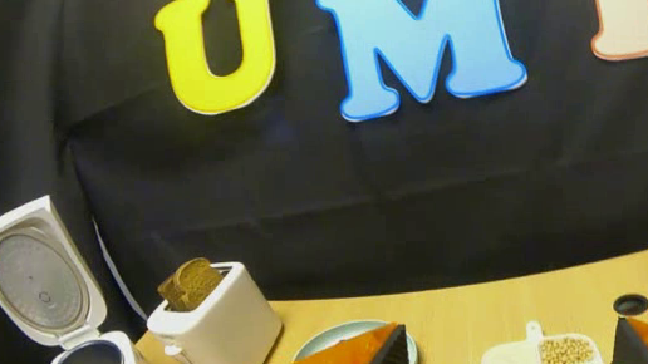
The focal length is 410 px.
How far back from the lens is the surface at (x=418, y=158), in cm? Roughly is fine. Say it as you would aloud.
Sixty-nine centimetres
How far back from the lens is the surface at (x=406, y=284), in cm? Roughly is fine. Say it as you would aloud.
Seventy-eight centimetres
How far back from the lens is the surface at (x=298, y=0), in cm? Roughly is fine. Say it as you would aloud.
Sixty-nine centimetres
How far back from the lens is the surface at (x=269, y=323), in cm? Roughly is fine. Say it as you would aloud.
Sixty-seven centimetres
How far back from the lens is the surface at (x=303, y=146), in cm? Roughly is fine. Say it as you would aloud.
Seventy-six centimetres
